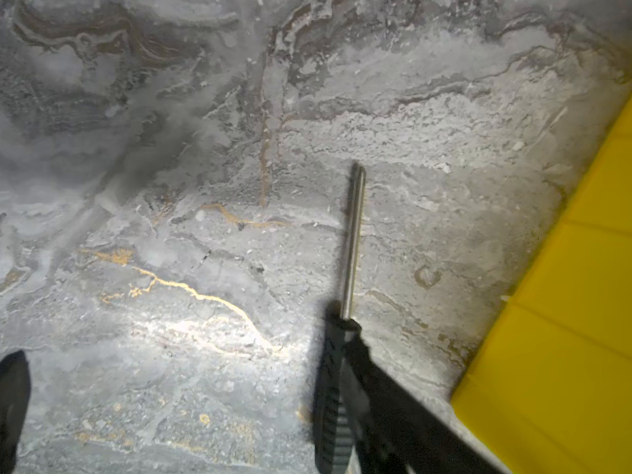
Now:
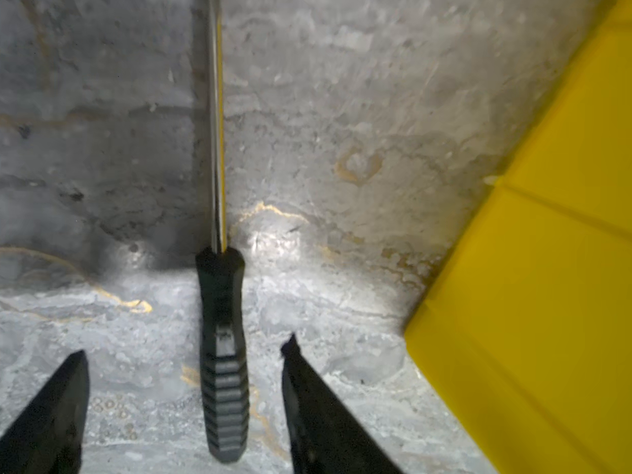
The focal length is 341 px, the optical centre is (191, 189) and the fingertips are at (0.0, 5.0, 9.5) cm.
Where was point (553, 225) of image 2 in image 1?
[546, 329]
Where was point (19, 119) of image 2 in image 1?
[240, 219]
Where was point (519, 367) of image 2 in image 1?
[536, 417]
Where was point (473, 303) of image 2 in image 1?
[501, 377]
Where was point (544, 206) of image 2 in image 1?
[539, 317]
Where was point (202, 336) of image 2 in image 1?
[317, 380]
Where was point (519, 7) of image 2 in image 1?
[515, 201]
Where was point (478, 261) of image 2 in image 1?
[501, 350]
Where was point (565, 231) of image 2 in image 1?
[553, 333]
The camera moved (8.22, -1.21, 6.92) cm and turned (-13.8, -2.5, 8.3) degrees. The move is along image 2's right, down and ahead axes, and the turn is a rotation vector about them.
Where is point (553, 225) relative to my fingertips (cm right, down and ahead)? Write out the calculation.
Same point in image 1: (546, 329)
Lens distortion: small, but non-square pixels can throw off triangulation
Depth by eye ~ 9.0 cm
Right of the camera = (x - centre x) * depth / focal length = (553 - 191) * 9.0 / 341 = 9.6 cm
Down from the camera = (y - centre y) * depth / focal length = (225 - 189) * 9.0 / 341 = 1.0 cm
Offset = (right, down, depth) - fingertips = (9.6, 1.0, 9.0) - (0.0, 5.0, 9.5) = (9.6, -4.0, -0.5) cm
Would the fingertips close on that exact spot? no
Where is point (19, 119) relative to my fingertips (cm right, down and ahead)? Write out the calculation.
Same point in image 1: (240, 219)
Lens distortion: small
With the camera's turn undone = (240, 219) rotated by (13.8, 2.5, -8.3) degrees = (254, 128)
Disparity in x = 254 - 19 = 235 px
Pixels from centre = 254 - 191 = 63 px
Depth = (focal length * move right - pixels from centre * move ahead) / disparity = (341 * 8.22 - 63 * 6.92) / 235 = (2803.02 - 435.96) / 235 = 2367.06 / 235 = 10.1 cm
Right of the camera ~ -5.2 cm
Down from the camera ~ -1.9 cm
Offset = (right, down, depth) - fingertips = (-5.2, -1.9, 10.1) - (0.0, 5.0, 9.5) = (-5.2, -6.9, 0.6) cm
Would the fingertips close on that exact spot? no
